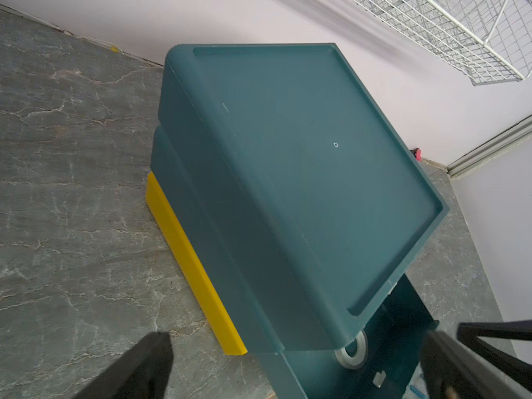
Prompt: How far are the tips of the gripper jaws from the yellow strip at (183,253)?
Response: ~8.8 inches

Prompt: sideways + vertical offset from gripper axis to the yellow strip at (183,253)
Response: left by 4.5 inches, then down by 3.7 inches

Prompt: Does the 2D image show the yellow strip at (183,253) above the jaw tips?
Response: yes

